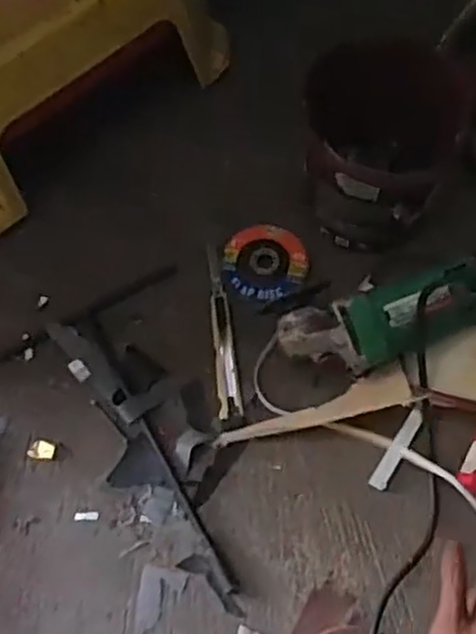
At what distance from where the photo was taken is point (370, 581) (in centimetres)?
56.7

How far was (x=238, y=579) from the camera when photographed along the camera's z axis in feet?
1.883

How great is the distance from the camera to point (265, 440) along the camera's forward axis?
2.008 ft

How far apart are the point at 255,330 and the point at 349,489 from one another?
164 mm

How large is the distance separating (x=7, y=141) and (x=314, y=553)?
0.441 m

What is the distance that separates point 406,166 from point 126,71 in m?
0.280

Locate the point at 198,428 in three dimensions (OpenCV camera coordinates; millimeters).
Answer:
(-33, 97, 619)

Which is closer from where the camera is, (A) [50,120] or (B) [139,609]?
(B) [139,609]

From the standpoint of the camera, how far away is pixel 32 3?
0.574m

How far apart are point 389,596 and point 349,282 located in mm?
270

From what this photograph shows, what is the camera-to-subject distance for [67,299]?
2.240 ft

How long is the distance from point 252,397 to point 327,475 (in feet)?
0.307

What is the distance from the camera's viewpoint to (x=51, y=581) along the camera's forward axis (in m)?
0.583

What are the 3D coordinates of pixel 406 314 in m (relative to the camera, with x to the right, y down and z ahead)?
(0.143, -0.002, 0.584)

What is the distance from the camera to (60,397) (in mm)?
641

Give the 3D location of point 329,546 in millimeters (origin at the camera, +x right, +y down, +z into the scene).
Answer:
(76, 189, 582)

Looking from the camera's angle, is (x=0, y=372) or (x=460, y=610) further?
(x=0, y=372)

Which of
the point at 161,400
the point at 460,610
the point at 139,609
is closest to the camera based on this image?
the point at 460,610

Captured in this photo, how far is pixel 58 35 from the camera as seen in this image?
0.590 metres

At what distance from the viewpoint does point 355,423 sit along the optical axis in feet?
2.006

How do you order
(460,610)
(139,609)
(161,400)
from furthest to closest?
(161,400) > (139,609) > (460,610)

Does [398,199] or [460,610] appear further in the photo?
[398,199]

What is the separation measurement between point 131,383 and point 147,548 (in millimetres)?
142
